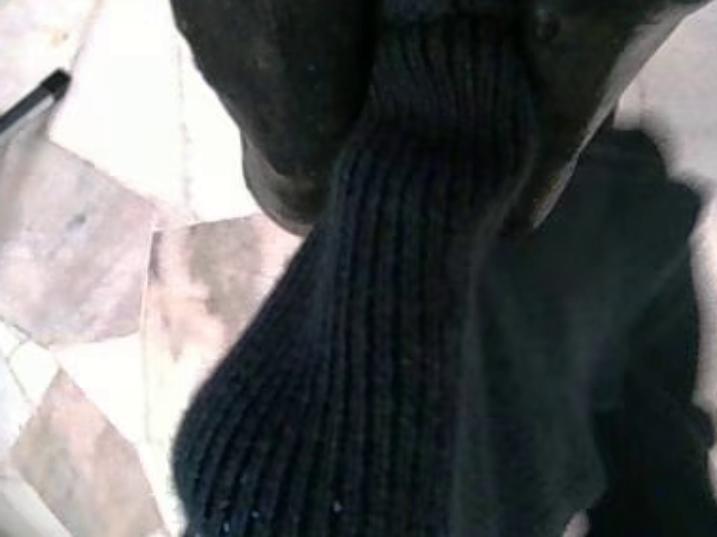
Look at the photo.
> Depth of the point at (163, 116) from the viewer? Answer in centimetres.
Its depth is about 88.9 centimetres.
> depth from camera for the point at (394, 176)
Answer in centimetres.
The point at (394, 176) sits about 5.9 centimetres away.
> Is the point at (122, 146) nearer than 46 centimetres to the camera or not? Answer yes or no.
no
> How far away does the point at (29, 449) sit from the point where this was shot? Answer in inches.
46.3 inches or so.
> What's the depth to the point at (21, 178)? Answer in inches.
The point at (21, 178) sits about 39.1 inches away.
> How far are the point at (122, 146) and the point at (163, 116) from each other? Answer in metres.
About 0.074 metres apart.
